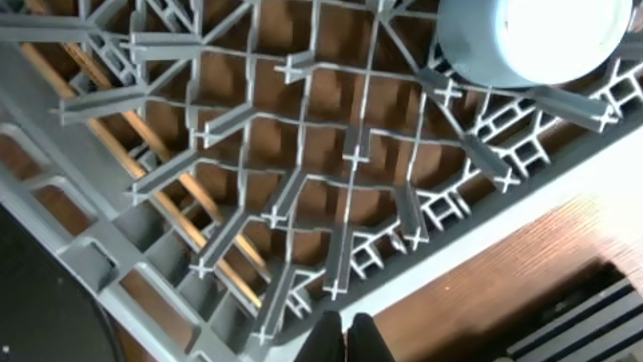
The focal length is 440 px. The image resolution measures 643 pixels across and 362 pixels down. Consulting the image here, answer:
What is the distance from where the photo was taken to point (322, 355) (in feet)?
0.234

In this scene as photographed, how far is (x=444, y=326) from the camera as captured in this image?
345 mm

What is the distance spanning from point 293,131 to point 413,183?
0.305ft

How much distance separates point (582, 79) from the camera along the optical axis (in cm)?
26.9

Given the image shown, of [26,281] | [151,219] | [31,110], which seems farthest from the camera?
[26,281]

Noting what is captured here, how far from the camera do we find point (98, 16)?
0.282 metres

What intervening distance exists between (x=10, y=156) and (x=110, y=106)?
0.139m

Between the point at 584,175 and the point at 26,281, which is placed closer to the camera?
the point at 584,175

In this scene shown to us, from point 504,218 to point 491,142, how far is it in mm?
51

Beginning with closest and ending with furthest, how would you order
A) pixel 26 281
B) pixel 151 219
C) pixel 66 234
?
1. pixel 66 234
2. pixel 151 219
3. pixel 26 281

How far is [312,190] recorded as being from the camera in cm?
31.8

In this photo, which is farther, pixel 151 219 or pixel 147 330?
pixel 151 219

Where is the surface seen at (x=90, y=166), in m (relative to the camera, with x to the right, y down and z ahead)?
(-0.151, -0.010, 0.288)

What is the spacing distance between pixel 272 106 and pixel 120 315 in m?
0.159

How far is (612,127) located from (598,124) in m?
0.052

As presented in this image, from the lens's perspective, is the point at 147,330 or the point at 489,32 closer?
the point at 489,32

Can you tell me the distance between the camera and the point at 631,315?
31.1 centimetres

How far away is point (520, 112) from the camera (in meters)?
0.271

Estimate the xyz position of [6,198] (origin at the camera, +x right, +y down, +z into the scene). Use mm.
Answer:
(-165, 9, 232)

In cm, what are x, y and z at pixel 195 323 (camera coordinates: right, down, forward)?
(-8.2, 9.4, 28.9)

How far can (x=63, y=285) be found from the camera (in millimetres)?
370

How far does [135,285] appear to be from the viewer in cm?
36.5

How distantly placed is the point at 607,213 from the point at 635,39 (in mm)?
124
